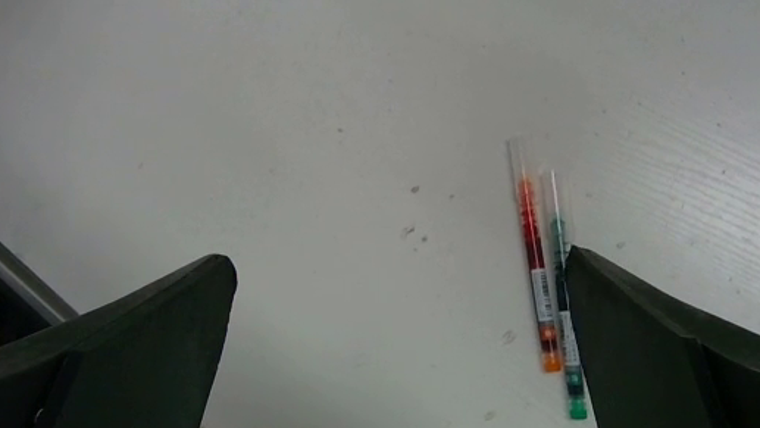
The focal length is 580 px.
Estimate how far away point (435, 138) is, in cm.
38.0
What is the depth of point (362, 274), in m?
0.373
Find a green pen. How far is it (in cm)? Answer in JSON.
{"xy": [554, 206], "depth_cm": 34.8}
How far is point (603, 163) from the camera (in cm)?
34.7
